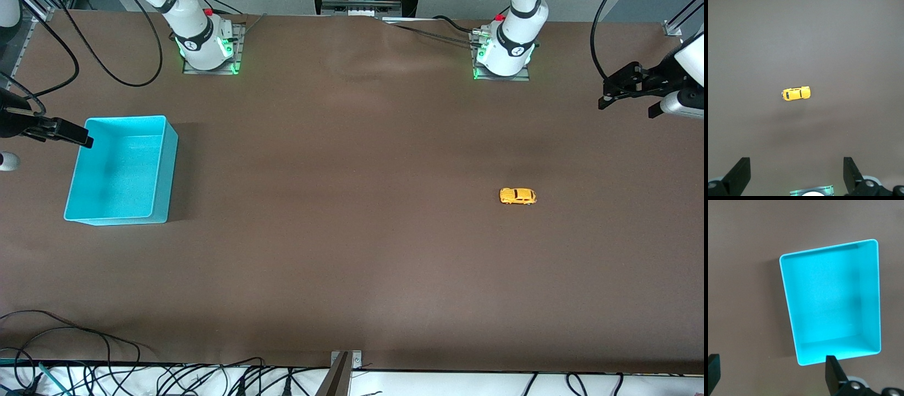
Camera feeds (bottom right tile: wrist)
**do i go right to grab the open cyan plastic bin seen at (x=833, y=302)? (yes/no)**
Yes

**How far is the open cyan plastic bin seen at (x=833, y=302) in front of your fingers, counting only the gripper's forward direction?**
I'd say 40.7cm.

